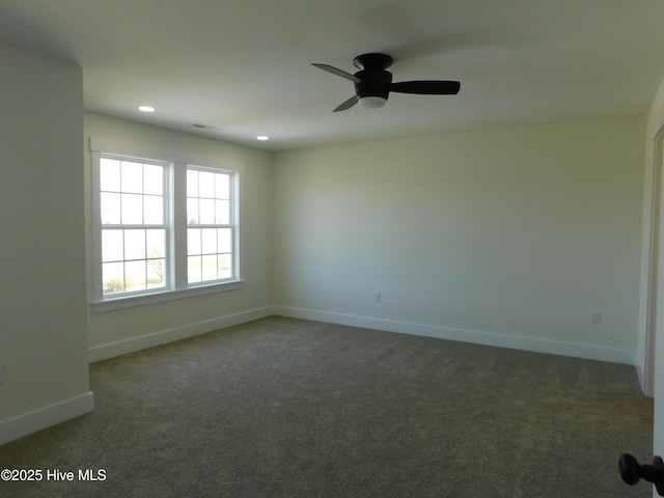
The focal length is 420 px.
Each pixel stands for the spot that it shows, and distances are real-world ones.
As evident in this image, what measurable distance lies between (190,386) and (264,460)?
139 centimetres

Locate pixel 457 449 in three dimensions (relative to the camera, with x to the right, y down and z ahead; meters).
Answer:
(0.79, 1.26, 2.66)

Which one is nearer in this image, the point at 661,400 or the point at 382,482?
the point at 661,400

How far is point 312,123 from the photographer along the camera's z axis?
4.64 meters

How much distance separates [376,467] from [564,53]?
280 cm

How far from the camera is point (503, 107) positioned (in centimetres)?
392

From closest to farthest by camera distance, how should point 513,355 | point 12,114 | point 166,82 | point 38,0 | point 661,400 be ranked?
point 661,400, point 38,0, point 12,114, point 166,82, point 513,355

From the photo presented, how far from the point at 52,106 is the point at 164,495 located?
2586mm

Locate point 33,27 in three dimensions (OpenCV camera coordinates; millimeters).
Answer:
(-1700, -1262, 2410)

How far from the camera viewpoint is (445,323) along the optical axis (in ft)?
17.3

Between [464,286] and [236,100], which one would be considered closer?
[236,100]

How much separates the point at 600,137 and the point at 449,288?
227 centimetres

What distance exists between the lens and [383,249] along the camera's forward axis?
5652 mm

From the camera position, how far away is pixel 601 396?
3.49m

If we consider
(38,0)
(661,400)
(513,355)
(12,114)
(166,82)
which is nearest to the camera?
(661,400)

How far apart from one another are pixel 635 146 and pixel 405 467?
152 inches

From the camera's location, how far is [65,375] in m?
3.03

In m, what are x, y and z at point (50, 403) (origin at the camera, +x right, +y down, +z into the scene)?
(-1.96, 1.07, 2.95)

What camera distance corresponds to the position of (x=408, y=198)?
5.45 m

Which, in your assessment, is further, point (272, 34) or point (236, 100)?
point (236, 100)

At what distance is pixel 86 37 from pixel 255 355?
10.4 ft

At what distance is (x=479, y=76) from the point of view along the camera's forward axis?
3.12 m

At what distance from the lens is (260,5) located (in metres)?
2.15
